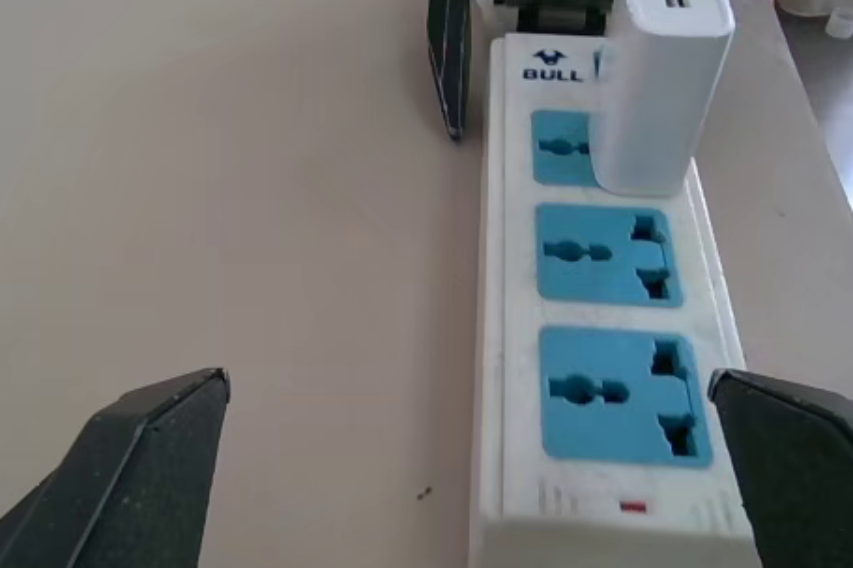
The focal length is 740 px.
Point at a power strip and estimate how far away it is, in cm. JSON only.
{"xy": [605, 505], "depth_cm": 13.7}
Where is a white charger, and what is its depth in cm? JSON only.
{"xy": [670, 28], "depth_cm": 15.7}
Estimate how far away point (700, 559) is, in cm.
14.2
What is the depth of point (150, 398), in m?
0.09
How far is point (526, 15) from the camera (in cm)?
26.6
